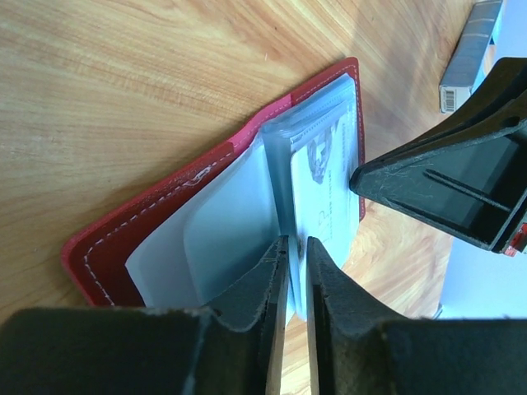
How far is the red cover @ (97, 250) from the end of the gripper fingers?
7.8 centimeters
